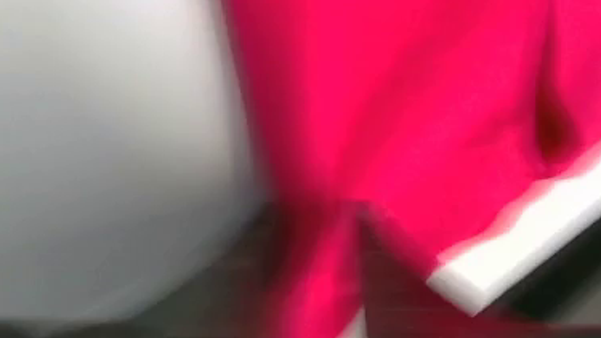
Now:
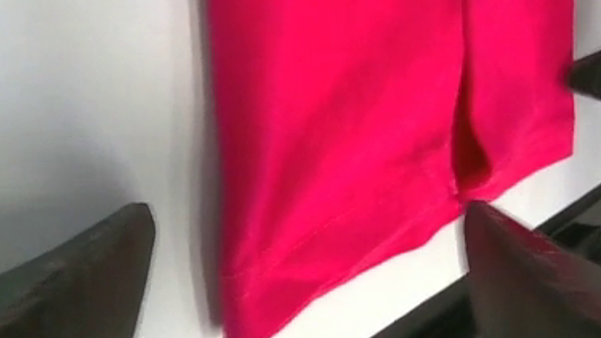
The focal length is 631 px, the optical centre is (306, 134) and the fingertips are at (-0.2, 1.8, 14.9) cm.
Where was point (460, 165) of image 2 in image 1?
[544, 140]
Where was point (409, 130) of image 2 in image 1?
[482, 107]
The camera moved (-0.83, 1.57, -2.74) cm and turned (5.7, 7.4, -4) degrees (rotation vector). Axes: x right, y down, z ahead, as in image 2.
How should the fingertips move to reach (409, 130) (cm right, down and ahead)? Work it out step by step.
Same point in image 1: (482, 107)
Lens distortion: small
With the camera's turn undone = (482, 107) rotated by (-5.7, -7.4, 4) degrees = (396, 179)
Parallax in y = 179 - 130 = 49 px
Pixels from centre = 179 - 134 = 45 px
Depth = (focal length * move down - pixels from centre * move ahead) / parallax = (631 * 1.57 - 45 * (-2.74)) / 49 = (990.67 - (-123.3)) / 49 = 1113.97 / 49 = 22.7 cm
Right of the camera = (x - centre x) * depth / focal length = (409 - 306) * 22.7 / 631 = 3.7 cm
Down from the camera = (y - centre y) * depth / focal length = (130 - 134) * 22.7 / 631 = -0.1 cm
From the fingertips = (right, down, depth) - fingertips = (3.7, -0.1, 22.7) - (-0.2, 1.8, 14.9) = (3.9, -1.9, 7.8) cm
Between the fingers? no
